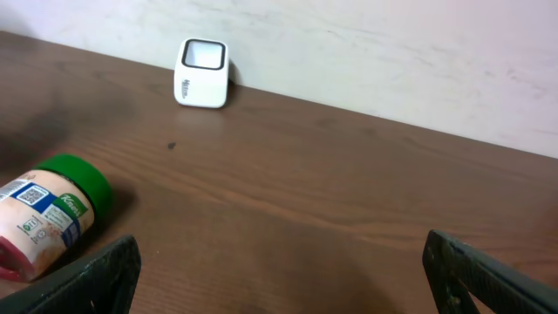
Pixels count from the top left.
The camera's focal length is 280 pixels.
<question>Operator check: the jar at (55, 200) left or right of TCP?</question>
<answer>Left.</answer>
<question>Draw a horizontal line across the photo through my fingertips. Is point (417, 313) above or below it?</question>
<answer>Below.</answer>
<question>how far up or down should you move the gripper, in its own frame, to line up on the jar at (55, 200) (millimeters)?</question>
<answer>Down by 46 millimetres.</answer>
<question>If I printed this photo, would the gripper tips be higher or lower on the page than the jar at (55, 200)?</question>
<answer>Lower.</answer>
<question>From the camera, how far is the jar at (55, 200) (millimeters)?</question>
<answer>210 millimetres.</answer>
